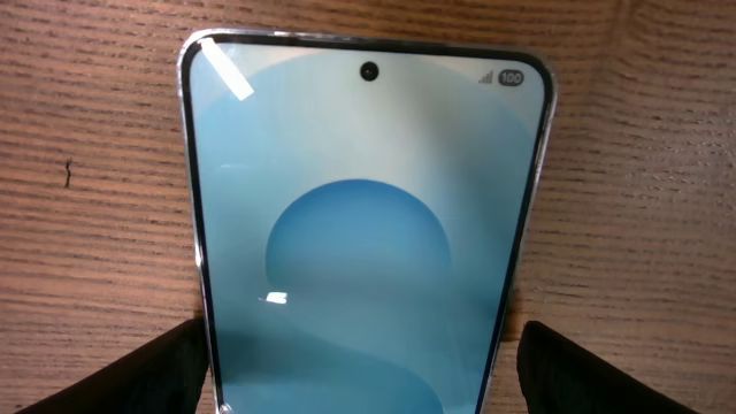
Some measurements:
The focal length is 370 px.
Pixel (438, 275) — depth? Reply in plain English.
From the lens, pixel (438, 275) is about 3.5 in away.
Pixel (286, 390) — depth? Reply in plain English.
From the lens, pixel (286, 390) is about 3.8 in away.
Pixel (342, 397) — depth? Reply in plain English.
From the lens, pixel (342, 397) is about 3.9 in away.
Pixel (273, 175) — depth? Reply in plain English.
From the lens, pixel (273, 175) is about 3.1 in away.
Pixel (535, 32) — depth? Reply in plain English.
From the lens, pixel (535, 32) is about 2.9 in away.
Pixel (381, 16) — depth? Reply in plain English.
From the lens, pixel (381, 16) is about 2.8 in away.
